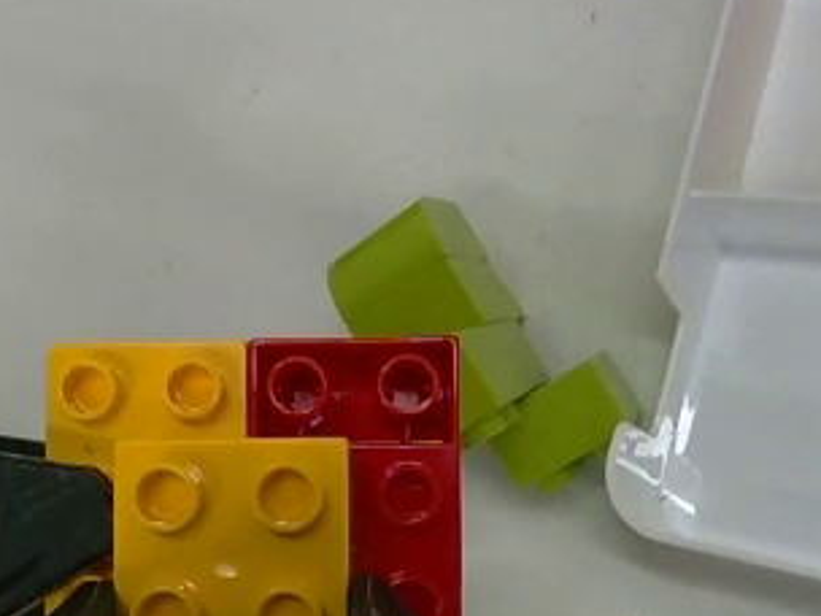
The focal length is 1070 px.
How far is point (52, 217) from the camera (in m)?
0.425
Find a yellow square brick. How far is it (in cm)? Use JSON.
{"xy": [230, 530], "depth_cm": 14.1}
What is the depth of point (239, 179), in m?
0.371
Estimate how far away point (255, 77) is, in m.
0.375
